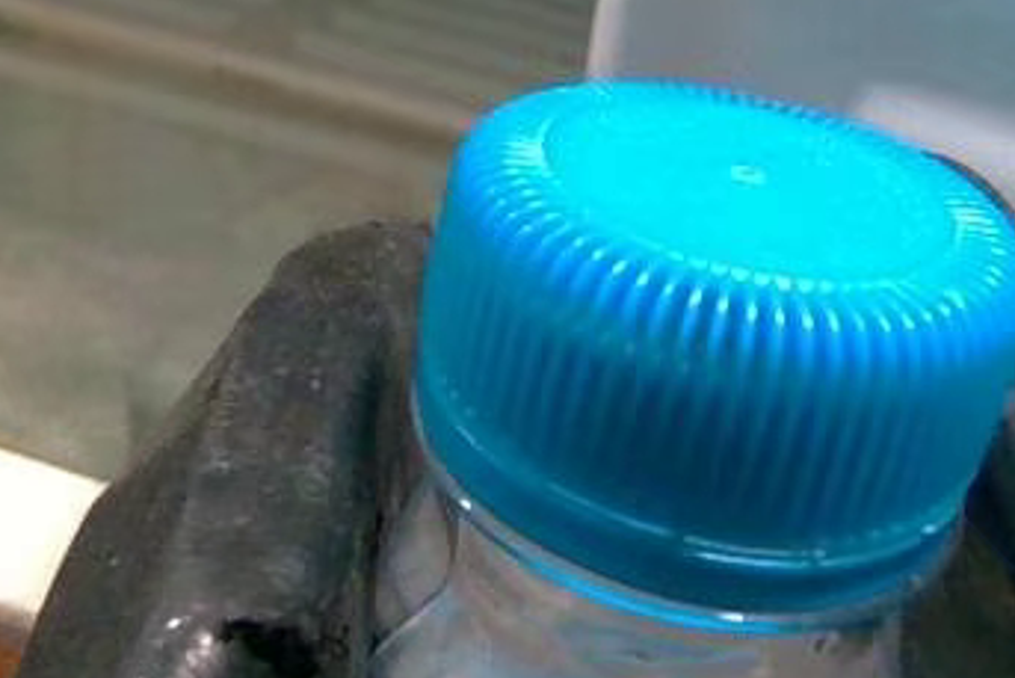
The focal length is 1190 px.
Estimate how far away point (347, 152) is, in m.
0.479
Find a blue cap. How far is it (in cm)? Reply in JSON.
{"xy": [729, 321], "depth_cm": 5.7}
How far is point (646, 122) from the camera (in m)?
0.074
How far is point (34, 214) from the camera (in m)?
0.542
